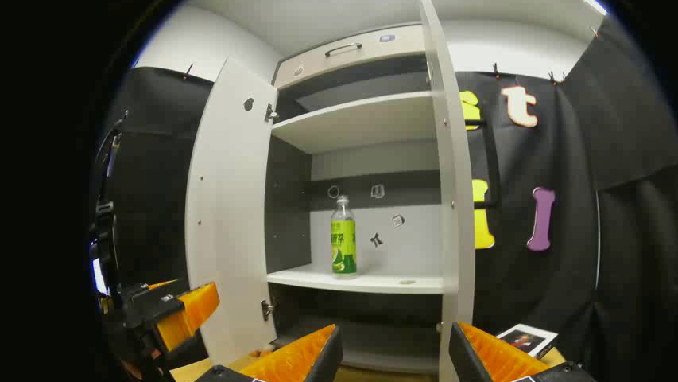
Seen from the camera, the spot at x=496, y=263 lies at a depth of 71.3 cm.
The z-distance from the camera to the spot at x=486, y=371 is 5.9 cm.
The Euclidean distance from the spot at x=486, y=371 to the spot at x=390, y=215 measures 66.4 cm.
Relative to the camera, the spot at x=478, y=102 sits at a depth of 85.7 cm.
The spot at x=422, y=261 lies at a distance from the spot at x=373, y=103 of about 51.2 cm.
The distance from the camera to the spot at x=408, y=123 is 56.9 cm.
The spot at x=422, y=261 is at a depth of 64.6 cm.
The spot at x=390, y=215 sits 71.7 cm from the camera.
